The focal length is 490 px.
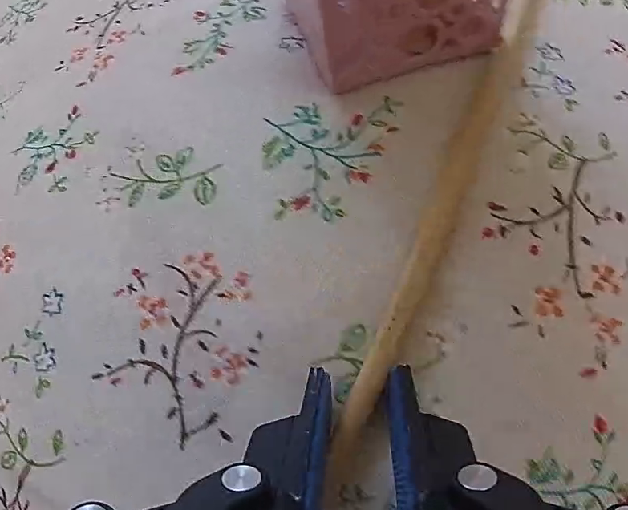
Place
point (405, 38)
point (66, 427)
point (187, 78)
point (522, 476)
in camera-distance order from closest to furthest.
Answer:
1. point (522, 476)
2. point (66, 427)
3. point (405, 38)
4. point (187, 78)

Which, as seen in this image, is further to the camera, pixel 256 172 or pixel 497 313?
pixel 256 172

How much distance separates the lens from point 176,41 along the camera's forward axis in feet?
0.623

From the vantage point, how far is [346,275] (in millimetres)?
139

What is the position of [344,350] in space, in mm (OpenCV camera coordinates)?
(8, 25, 130)

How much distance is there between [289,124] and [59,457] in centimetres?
13.1

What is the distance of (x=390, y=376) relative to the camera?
4.57 inches

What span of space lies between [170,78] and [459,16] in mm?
111

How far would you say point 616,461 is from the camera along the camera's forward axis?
107 millimetres

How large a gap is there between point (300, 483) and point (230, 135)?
12.0cm

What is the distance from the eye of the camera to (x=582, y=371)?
11.8cm

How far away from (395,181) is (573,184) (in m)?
0.057

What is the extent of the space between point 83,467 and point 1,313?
6.4 centimetres

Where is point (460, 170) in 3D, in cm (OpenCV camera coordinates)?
(4.5, -2.7, 14.8)

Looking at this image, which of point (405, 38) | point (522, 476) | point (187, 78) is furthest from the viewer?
point (187, 78)

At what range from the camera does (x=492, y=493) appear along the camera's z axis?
70 millimetres

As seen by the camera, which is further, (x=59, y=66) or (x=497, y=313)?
(x=59, y=66)

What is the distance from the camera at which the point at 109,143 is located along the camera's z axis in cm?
17.2

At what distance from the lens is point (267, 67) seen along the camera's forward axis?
0.578ft

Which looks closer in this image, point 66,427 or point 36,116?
point 66,427

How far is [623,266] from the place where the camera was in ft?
0.419

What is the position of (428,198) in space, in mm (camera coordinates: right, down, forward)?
(34, -17, 145)

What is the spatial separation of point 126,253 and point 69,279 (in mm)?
23
